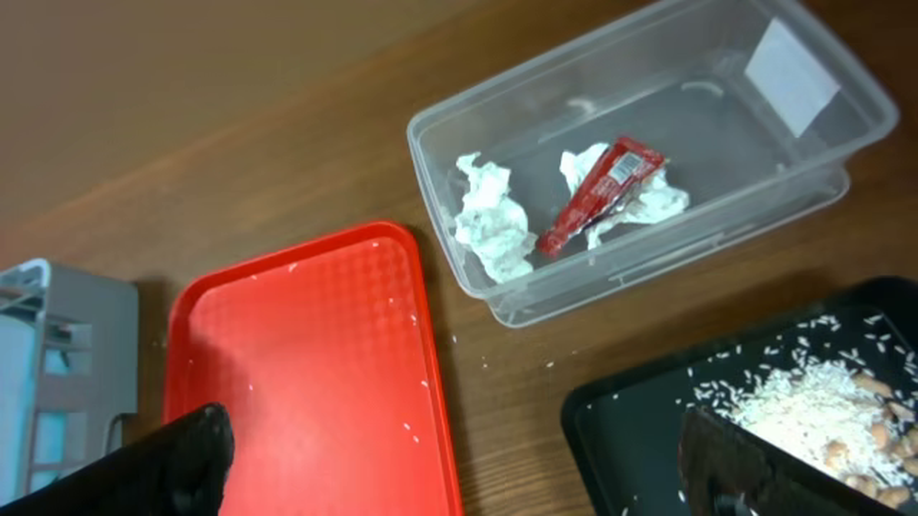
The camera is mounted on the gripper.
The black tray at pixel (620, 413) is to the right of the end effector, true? Yes
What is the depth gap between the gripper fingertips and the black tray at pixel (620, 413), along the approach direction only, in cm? 21.7 cm
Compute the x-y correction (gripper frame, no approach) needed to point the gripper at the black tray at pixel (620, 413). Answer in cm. 13.2 cm right; 20.0 cm down
